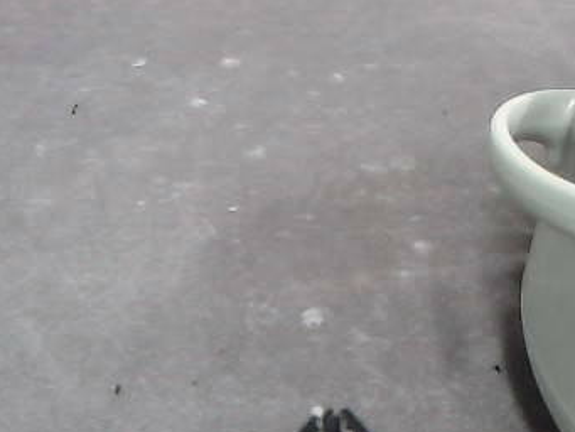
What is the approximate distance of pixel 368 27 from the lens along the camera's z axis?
2.102 feet

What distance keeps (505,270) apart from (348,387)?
0.108 meters

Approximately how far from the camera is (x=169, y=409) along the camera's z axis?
0.941 feet

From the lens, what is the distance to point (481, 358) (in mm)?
307

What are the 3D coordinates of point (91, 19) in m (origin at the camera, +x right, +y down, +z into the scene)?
(-0.160, -0.160, 0.659)

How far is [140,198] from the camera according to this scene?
16.44 inches

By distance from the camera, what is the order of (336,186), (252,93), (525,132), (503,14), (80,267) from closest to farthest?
(525,132) < (80,267) < (336,186) < (252,93) < (503,14)

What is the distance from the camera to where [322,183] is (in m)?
0.431

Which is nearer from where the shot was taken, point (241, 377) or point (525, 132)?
point (525, 132)

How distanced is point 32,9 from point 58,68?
13.8 cm

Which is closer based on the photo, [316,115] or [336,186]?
[336,186]

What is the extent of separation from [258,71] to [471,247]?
0.251 meters

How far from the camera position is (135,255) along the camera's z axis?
0.371 meters

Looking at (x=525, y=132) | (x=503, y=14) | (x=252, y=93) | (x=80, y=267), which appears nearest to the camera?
(x=525, y=132)

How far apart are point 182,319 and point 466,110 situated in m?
0.263

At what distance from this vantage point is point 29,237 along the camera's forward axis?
386 millimetres

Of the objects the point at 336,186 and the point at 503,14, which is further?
the point at 503,14

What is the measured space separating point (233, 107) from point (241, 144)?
0.177 ft

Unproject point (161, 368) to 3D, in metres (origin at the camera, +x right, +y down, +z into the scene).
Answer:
(-0.051, 0.061, 0.306)

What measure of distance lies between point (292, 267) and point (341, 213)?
54 millimetres

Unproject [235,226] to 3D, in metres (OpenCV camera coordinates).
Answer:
(-0.027, 0.006, 0.393)

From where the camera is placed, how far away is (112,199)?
416 mm

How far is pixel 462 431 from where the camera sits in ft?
0.901
